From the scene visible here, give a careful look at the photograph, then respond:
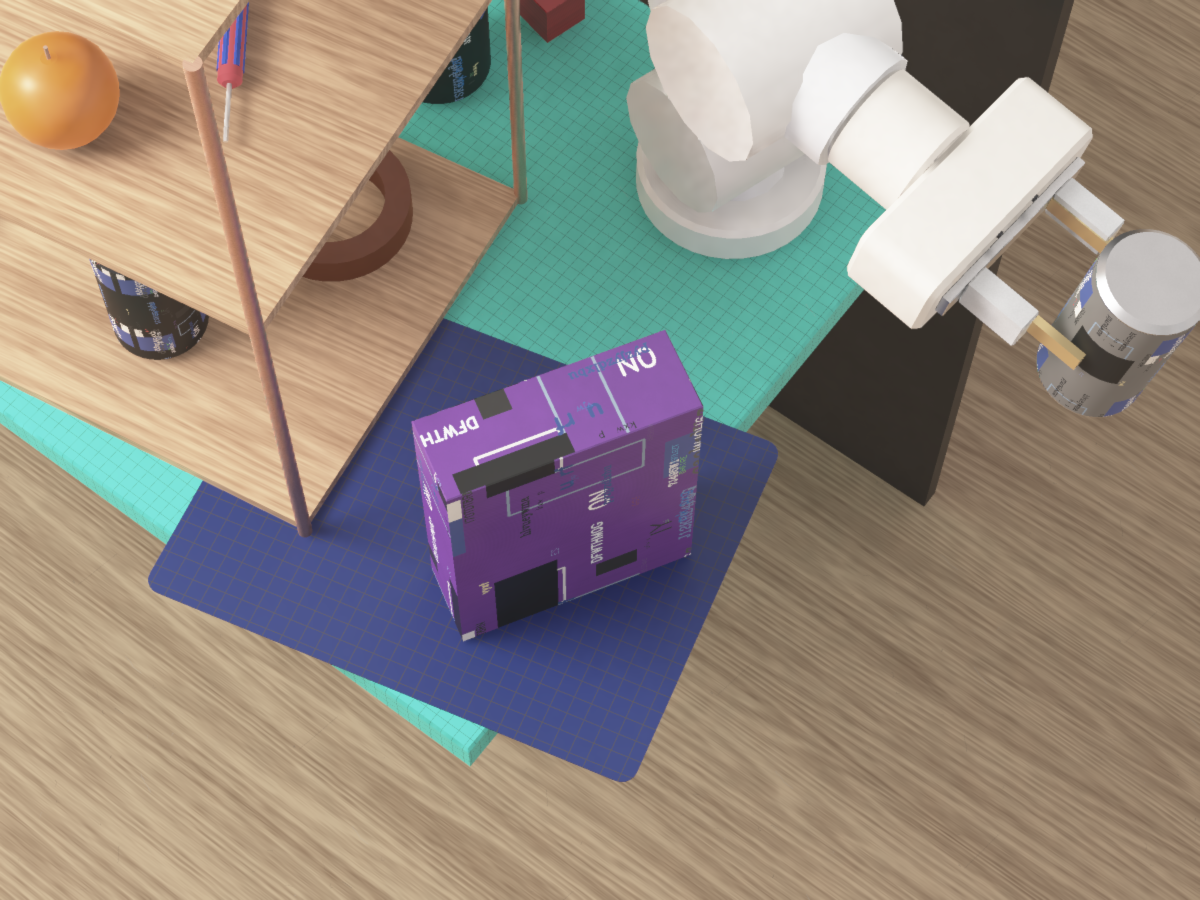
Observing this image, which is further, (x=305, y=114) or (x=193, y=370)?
(x=193, y=370)

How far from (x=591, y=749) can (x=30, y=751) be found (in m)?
0.945

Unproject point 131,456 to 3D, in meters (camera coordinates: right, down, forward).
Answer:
(-0.322, 0.004, 1.664)

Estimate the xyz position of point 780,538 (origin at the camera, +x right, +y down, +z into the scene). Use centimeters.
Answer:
(18.2, 8.9, 244.1)

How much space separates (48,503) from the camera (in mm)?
2457

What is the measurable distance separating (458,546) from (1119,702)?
1083mm

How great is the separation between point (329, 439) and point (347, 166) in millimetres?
264

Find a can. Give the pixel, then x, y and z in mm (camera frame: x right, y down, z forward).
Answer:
(1124,322), at (289, -70, 1336)

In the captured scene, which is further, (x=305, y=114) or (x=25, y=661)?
(x=25, y=661)

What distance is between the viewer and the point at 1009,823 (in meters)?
2.304

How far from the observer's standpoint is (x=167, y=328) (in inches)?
64.90

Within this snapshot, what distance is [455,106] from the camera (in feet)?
5.906

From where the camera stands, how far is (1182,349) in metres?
2.544

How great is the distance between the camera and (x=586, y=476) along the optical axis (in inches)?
57.55

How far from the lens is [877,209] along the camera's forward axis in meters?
1.759

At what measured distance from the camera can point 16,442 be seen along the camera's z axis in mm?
2489

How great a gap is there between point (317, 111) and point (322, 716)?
0.998 metres

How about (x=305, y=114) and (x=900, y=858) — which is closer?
(x=305, y=114)
